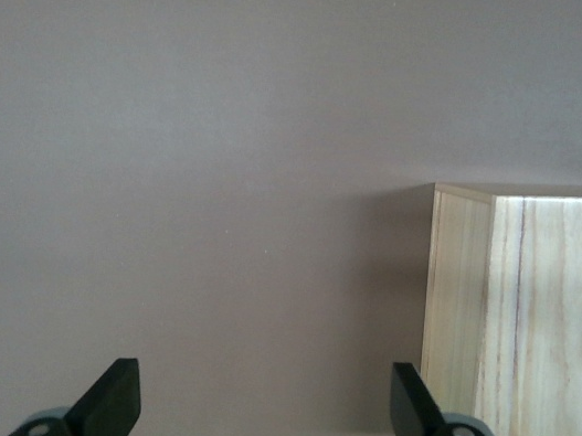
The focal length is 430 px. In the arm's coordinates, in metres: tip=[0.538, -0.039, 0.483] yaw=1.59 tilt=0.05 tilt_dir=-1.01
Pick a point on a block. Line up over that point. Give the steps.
Block: pixel (533, 350)
Where the gripper would land: (300, 229)
Offset right in the picture ≈ 0.248 m
Offset up in the picture ≈ -0.105 m
Picture right, in the arm's axes = (cos(yaw), sin(yaw)) = (cos(1.59), sin(1.59)) = (-0.019, 1.000)
Picture up, in the arm's axes = (-sin(yaw), cos(yaw)) = (-1.000, -0.019)
Move = offset right × picture right + offset up × picture up = 0.248 × (-0.019, 1.000) + (-0.105) × (-1.000, -0.019) = (0.100, 0.250) m
Target = tip + move = (0.538, -0.039) + (0.100, 0.250) = (0.638, 0.211) m
Distance to move = √(0.100² + 0.250²) = 0.269 m
Already lined up (within 0.02 m)? 0.269 ≥ 0.02, so no
